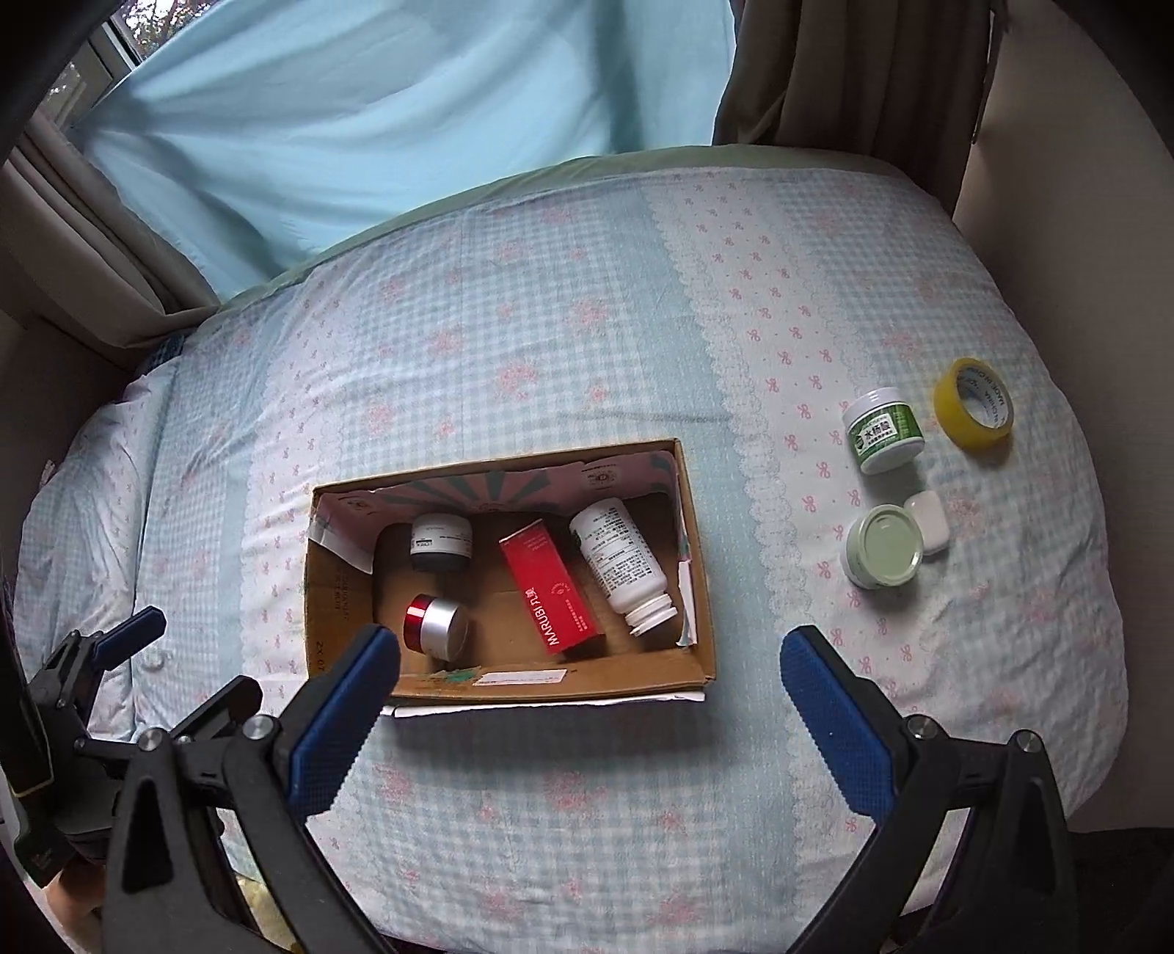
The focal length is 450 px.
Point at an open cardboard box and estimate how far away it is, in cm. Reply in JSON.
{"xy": [696, 586], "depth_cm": 27.9}
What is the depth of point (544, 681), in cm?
29.4
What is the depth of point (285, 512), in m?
0.463
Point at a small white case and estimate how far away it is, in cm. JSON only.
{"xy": [929, 530], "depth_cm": 32.4}
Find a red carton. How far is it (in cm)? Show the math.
Location: (558, 594)
Edges: (518, 530), (577, 647)
Apparent size = √((577 − 518)² + (647 − 530)²) = 131 px
True size ≈ 10.6 cm
Distance = focal length × true size ÷ apparent size = 450 × 10.6 ÷ 131 = 36.4 cm
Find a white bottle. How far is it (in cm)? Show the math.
Location: (624, 565)
Edges: (590, 505), (658, 626)
Apparent size = √((658 − 590)² + (626 − 505)²) = 139 px
True size ≈ 10.6 cm
Distance = focal length × true size ÷ apparent size = 450 × 10.6 ÷ 139 = 34.3 cm
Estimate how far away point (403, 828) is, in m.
0.333
